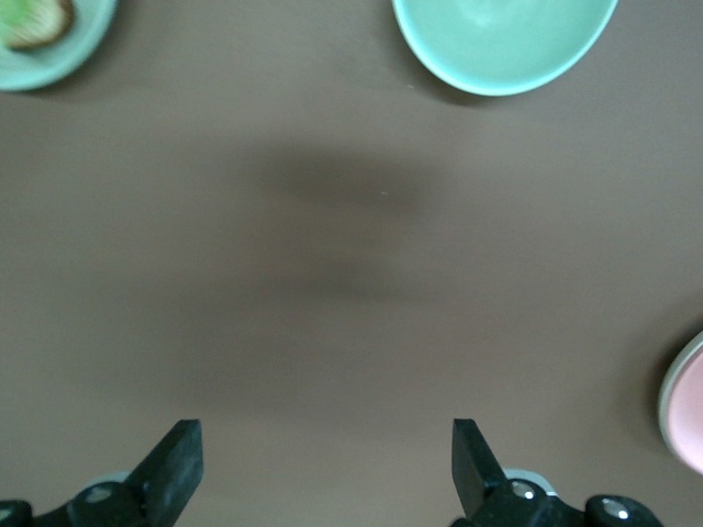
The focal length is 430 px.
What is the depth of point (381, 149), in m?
0.333
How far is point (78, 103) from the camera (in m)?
0.326
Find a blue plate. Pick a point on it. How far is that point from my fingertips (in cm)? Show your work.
Where the fingertips would meet: at (328, 429), depth ~ 16.4 cm
Blue plate: at (487, 46), depth ~ 29.0 cm
Forward = object depth - fingertip depth = 29.0 - 16.4 = 12.6 cm
Right of the fingertips ~ 10.1 cm
Down from the fingertips ~ -21.4 cm
Distance = sqrt(forward**2 + right**2 + down**2) = sqrt(12.6**2 + 10.1**2 + (-21.4)**2) = 26.8 cm
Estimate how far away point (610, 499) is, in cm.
9.9
